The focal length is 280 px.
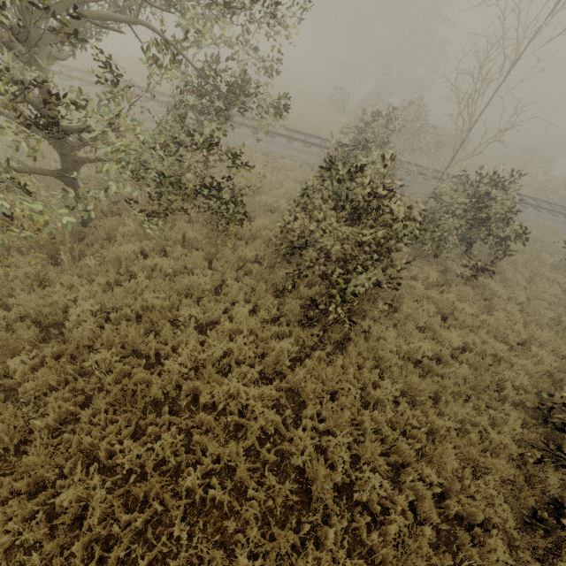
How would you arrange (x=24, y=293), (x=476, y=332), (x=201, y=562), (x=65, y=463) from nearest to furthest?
1. (x=201, y=562)
2. (x=65, y=463)
3. (x=24, y=293)
4. (x=476, y=332)

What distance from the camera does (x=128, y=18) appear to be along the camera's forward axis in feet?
18.0

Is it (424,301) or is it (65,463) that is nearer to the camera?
(65,463)

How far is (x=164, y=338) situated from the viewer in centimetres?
584

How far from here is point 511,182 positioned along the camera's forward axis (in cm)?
891

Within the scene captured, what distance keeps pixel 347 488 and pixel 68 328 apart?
5886 mm

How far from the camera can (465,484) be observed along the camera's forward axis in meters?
5.00

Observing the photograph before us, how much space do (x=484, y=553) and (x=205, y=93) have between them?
10.8 metres

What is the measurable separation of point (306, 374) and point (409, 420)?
216 centimetres

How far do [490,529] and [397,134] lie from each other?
74.9 feet

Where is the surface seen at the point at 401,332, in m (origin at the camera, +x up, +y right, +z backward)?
(-1.30, 3.16, -7.51)

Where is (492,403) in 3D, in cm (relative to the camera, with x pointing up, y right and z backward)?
(-286, 496, -671)

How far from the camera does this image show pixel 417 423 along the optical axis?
579cm

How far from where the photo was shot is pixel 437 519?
4555 mm

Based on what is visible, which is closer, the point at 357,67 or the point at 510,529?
the point at 510,529

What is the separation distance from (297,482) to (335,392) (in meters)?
1.89

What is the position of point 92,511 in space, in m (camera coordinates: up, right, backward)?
(-3.16, -2.63, -3.91)

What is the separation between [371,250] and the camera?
5.88m

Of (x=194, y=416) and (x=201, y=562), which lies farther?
(x=194, y=416)

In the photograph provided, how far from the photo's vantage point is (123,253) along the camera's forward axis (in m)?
6.65

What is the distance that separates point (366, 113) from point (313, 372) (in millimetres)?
11763

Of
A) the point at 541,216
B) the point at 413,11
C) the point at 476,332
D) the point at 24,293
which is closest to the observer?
the point at 24,293

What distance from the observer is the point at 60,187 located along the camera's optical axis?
8.23 metres
